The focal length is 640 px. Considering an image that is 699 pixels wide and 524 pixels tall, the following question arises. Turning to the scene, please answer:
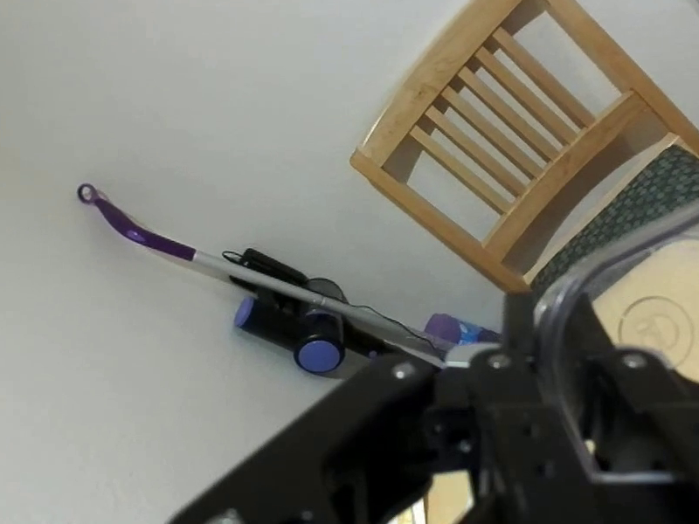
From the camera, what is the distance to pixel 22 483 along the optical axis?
82.1 cm

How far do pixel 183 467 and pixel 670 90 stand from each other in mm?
1084

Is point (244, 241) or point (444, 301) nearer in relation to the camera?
point (244, 241)

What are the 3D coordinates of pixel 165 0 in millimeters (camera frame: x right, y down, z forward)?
(-290, -420, 1086)

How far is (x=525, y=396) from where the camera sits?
11.2 centimetres

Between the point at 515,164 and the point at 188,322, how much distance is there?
68.2 cm

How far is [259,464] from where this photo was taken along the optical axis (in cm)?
9.9

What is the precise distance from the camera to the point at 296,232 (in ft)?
4.355

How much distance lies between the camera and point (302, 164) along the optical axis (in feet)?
4.092

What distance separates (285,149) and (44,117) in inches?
15.94

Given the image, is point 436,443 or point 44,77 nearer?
point 436,443

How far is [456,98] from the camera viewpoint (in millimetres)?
1177

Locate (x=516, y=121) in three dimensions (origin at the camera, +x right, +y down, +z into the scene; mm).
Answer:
(317, -266, 1190)

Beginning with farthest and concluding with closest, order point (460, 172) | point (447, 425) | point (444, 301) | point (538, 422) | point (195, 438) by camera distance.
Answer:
1. point (444, 301)
2. point (460, 172)
3. point (195, 438)
4. point (447, 425)
5. point (538, 422)

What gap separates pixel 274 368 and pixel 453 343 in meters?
0.404

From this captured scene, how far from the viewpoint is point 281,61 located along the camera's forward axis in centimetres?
114.2

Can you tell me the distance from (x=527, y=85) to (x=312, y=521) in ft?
3.882

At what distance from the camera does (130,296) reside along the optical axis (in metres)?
1.153

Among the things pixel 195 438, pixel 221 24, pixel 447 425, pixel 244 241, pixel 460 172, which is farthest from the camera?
pixel 244 241

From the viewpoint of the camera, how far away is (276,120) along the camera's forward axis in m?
1.199

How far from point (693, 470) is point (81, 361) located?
102.3cm

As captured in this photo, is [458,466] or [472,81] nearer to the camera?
[458,466]

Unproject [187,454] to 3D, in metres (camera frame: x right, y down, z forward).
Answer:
(-0.241, 0.291, 0.998)
